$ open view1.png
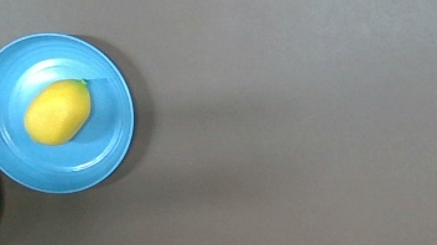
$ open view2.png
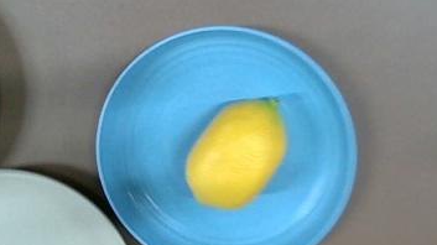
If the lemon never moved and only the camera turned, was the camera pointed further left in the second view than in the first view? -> Yes
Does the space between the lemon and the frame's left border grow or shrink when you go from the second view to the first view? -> Shrink
